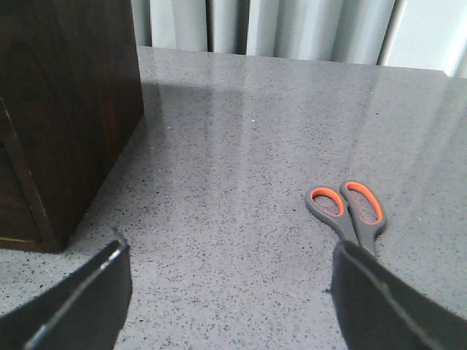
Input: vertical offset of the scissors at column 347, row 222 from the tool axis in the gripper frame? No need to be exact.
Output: Move 0.10 m down.
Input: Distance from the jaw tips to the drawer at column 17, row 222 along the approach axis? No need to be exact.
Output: About 0.16 m along the axis.
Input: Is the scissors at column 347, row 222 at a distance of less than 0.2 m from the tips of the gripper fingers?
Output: No
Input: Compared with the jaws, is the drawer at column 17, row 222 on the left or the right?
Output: My answer: left.
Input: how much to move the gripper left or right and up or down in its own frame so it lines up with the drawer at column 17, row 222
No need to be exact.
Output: It's 0.18 m left and 0.08 m down.
